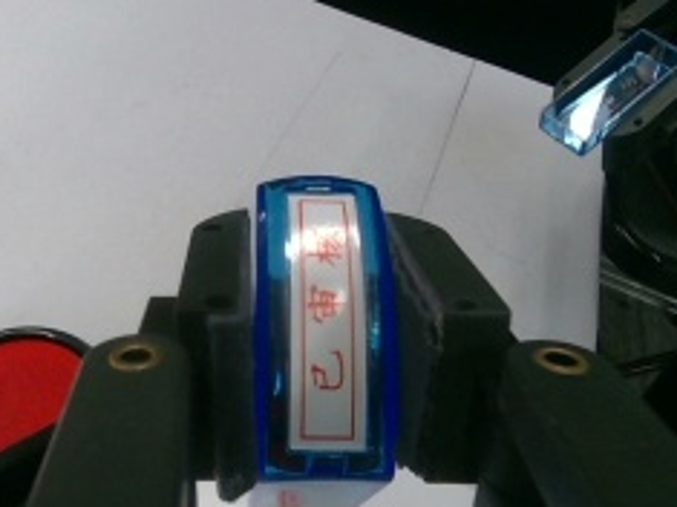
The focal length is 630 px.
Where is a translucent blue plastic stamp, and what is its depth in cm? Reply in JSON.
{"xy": [324, 272], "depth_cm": 8.7}
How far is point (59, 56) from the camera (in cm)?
37.9
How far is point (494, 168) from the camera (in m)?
0.395
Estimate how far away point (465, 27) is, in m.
0.566
